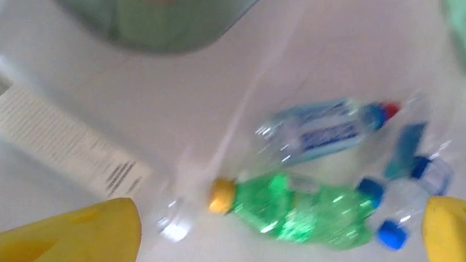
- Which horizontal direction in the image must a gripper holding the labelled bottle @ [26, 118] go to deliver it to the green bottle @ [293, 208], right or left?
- Right.
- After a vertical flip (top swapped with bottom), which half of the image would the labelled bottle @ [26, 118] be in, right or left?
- Left.
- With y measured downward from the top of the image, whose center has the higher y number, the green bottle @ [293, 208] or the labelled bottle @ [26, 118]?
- The green bottle.
